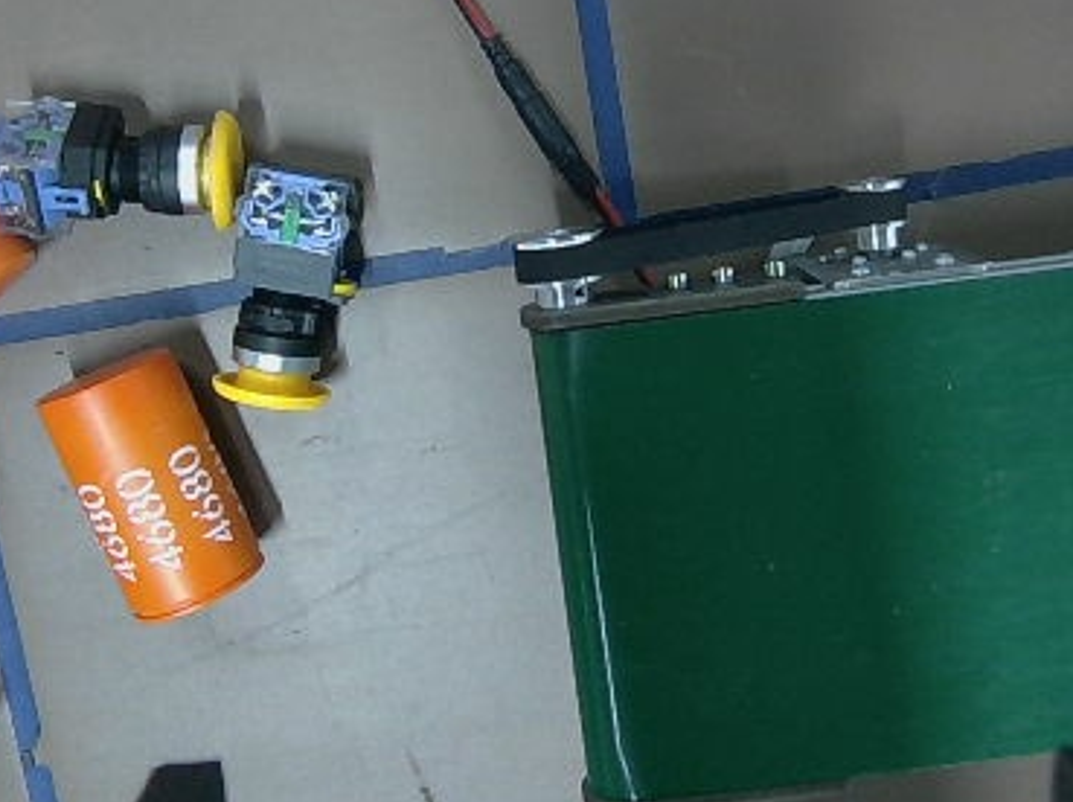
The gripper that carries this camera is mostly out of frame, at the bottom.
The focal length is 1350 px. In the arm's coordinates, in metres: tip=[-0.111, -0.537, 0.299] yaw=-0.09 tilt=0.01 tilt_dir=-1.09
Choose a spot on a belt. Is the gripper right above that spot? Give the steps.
Belt: at (984, 504)
Going straight down, the gripper lands at: (568, 397)
Offset right in the picture ~ 0.123 m
Offset up in the picture ~ -0.034 m
Picture right, in the arm's axes = (cos(yaw), sin(yaw)) = (cos(-0.09), sin(-0.09)) = (0.996, -0.090)
Picture up, in the arm's axes = (-sin(yaw), cos(yaw)) = (0.090, 0.996)
Move = offset right * picture right + offset up * picture up = 0.123 * (0.996, -0.090) + (-0.034) * (0.090, 0.996) = (0.119, -0.045) m
Target = tip + move = (-0.111, -0.537) + (0.119, -0.045) = (0.008, -0.582) m
Length of the move = sqrt(0.119**2 + (-0.045)**2) = 0.127 m
Lined up (within 0.02 m)? 0.127 >= 0.02, so no
